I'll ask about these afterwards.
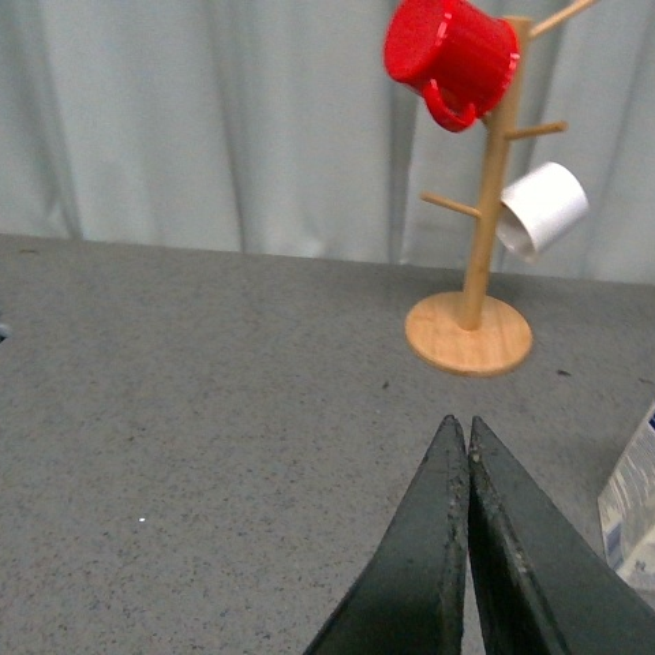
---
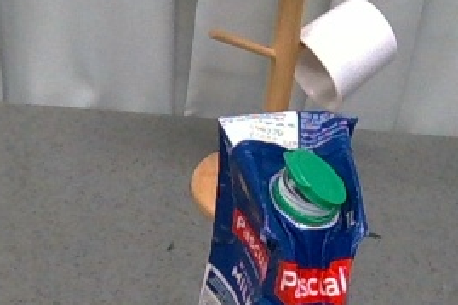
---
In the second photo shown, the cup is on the right.
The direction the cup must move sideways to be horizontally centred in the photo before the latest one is left.
